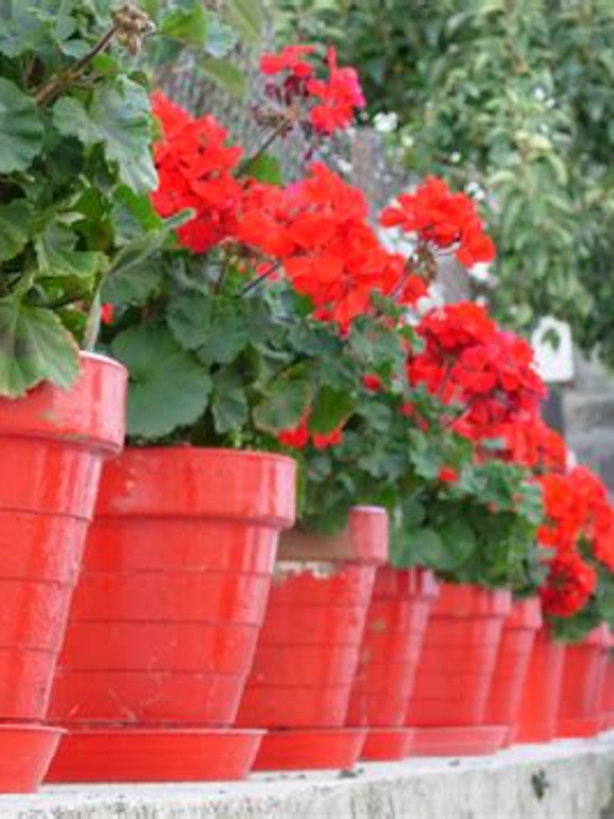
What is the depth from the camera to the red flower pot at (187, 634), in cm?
361.7
